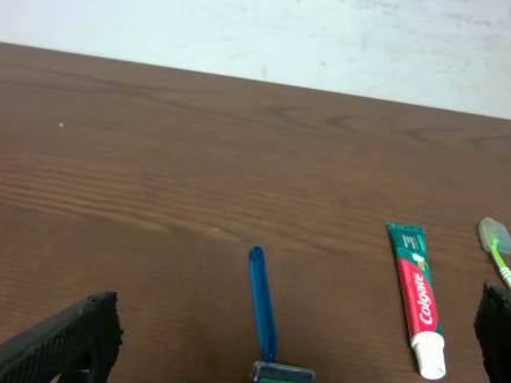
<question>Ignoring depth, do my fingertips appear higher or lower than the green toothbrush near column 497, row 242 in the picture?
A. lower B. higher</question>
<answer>A.</answer>
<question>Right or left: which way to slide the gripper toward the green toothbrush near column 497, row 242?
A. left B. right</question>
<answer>B.</answer>
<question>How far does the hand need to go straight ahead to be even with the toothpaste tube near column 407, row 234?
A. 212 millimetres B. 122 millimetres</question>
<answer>A.</answer>
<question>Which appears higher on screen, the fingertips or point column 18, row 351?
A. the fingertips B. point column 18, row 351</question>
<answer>A.</answer>
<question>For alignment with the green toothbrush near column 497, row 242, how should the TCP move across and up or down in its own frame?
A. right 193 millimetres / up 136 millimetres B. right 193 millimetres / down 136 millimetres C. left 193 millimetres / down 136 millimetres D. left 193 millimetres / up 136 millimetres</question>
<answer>B.</answer>
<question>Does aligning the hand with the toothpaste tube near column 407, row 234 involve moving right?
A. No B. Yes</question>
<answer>B.</answer>
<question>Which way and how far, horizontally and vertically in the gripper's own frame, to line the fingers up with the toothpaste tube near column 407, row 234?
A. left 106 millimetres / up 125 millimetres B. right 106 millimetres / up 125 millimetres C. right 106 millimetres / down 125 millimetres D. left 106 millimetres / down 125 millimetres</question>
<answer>C.</answer>
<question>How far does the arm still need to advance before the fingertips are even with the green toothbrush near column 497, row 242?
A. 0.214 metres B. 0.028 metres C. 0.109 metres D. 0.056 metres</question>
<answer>A.</answer>
